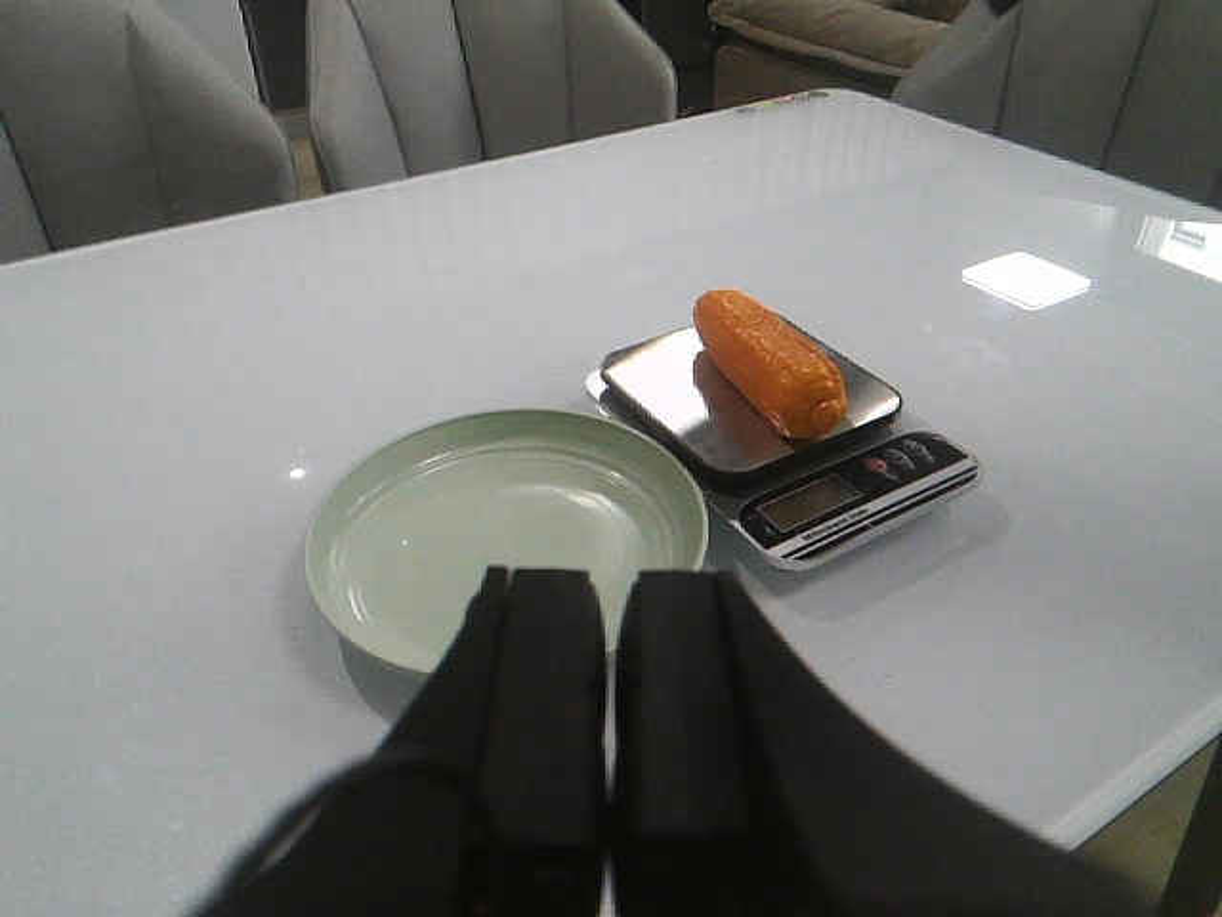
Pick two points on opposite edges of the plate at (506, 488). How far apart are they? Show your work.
Real span ≈ 19.6 cm
Opposite edges: (307, 562), (703, 509)
Apparent span = √((703 - 307)² + (562 - 509)²) = 400 px
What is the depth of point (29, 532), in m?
0.51
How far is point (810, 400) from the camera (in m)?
0.48
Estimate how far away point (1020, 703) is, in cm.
41.1
